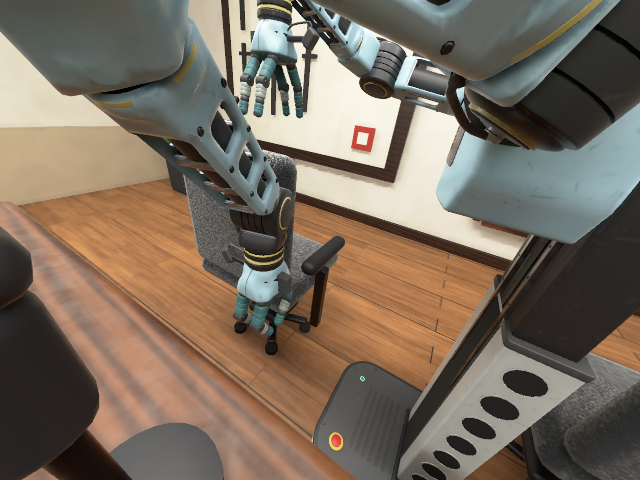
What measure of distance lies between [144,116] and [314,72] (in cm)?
278.4

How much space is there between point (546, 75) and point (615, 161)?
0.169 m

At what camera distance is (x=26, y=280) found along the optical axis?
0.343 ft

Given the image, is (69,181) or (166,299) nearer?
(166,299)

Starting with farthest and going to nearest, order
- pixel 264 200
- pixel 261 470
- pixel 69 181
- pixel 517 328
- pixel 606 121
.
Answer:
pixel 69 181, pixel 517 328, pixel 261 470, pixel 264 200, pixel 606 121

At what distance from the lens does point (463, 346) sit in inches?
22.22

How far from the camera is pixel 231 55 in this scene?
278.4cm

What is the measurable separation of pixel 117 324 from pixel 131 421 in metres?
0.218

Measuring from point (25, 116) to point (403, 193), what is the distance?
3698mm

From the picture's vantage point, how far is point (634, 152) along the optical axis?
0.655 feet

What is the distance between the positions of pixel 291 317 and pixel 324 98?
7.256ft

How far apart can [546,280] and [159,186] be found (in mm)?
3801

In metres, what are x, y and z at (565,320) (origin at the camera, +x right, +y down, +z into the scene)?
(0.352, 0.115, 0.332)

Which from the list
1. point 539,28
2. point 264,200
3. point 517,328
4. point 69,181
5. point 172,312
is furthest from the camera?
point 69,181

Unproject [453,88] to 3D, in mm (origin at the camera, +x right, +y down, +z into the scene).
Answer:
(81, -92, 140)

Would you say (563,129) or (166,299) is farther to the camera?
(166,299)

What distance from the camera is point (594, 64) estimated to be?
4.64 inches

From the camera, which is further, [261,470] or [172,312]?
[172,312]

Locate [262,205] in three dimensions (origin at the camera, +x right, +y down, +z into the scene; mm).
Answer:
(-62, -37, 249)

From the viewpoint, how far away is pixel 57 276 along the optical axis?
1.909ft

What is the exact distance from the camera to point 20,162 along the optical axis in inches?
86.61

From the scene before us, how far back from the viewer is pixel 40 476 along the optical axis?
0.295m

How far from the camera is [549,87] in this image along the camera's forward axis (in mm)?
128
